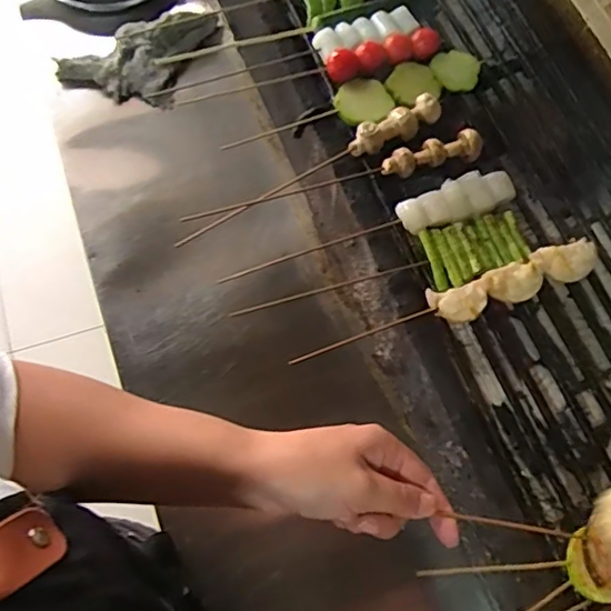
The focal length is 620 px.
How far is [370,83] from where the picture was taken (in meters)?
0.521

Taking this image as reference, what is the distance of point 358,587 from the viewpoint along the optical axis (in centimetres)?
52.4

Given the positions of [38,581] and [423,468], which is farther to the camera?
[423,468]

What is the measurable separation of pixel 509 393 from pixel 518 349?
0.140 ft

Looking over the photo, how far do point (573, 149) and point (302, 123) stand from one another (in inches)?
9.68

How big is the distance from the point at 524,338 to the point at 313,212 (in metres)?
0.255

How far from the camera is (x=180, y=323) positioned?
23.79 inches

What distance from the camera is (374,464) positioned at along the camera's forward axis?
1.220 ft

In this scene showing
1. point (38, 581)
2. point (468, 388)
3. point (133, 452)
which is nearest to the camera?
point (38, 581)

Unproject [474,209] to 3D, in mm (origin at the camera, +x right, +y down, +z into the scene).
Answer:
(130, -74, 476)

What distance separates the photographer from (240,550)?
1.741 ft

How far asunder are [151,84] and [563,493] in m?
0.591

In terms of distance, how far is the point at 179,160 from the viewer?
2.234ft

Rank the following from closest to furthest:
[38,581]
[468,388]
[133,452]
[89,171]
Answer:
[38,581], [133,452], [468,388], [89,171]

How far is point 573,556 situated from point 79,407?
0.316 m

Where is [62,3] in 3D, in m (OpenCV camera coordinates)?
(-0.291, -0.361, 0.740)

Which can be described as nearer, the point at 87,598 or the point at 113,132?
the point at 87,598

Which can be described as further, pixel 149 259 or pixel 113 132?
pixel 113 132

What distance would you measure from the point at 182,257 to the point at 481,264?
0.994ft

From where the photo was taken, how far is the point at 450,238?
469 mm

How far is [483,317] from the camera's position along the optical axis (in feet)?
1.534

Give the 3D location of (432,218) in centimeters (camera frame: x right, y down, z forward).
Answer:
(9.7, -6.7, 47.3)

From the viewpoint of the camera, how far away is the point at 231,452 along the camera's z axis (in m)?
0.363
